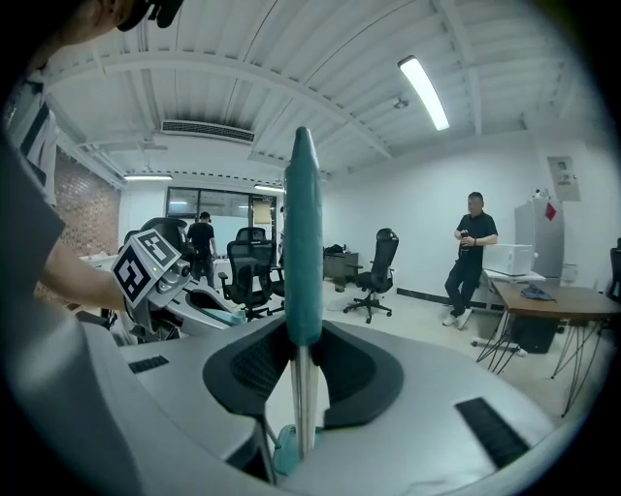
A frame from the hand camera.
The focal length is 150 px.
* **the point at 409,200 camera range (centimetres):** 226.5
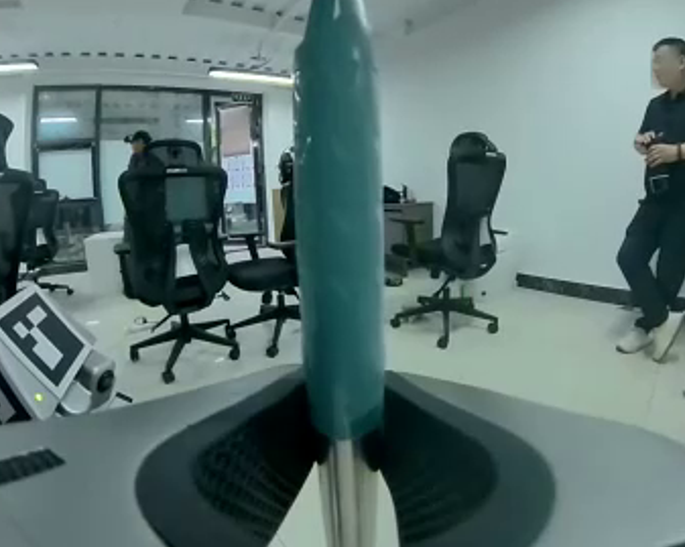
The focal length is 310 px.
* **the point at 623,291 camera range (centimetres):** 179.5
